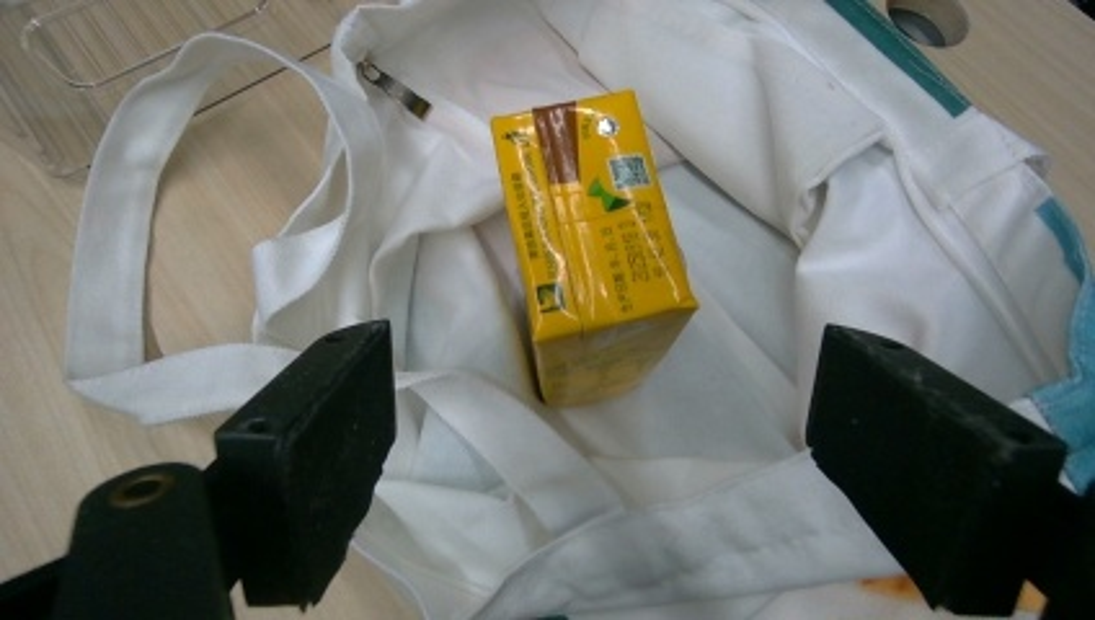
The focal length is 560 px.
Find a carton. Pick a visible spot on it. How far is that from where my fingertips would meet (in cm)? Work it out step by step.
Where the fingertips would meet: pixel (591, 342), depth ≈ 11.2 cm
Carton: pixel (595, 238), depth ≈ 13.7 cm
Ahead = object depth − fingertip depth = 13.7 − 11.2 = 2.5 cm
Right of the fingertips ≈ 0.3 cm
Down from the fingertips ≈ -2.4 cm
Straight-line distance = √(ahead² + right² + down²) = √(2.5² + 0.3² + (-2.4)²) = 3.5 cm
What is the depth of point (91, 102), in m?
0.260
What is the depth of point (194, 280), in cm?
23.7
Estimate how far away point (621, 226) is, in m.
0.138
